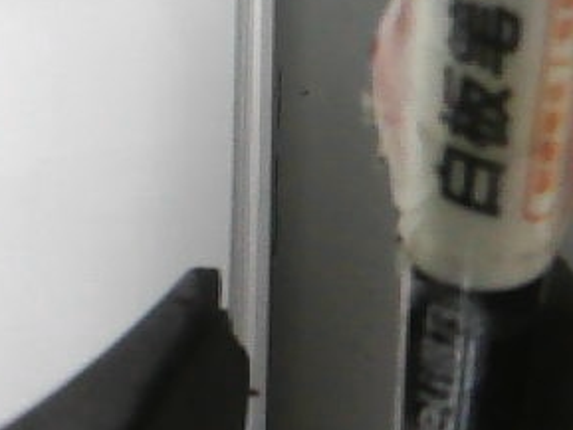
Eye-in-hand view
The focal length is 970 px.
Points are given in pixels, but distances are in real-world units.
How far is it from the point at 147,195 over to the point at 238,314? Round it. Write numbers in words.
two inches
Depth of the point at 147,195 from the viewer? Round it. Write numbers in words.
thirteen inches
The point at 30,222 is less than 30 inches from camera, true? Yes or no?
yes
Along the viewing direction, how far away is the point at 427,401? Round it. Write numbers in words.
four inches
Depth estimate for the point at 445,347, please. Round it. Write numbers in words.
four inches
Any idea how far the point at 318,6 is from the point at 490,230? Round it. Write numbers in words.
thirty-nine inches
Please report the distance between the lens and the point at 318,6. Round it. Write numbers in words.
forty-two inches
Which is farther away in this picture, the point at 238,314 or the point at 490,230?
the point at 238,314
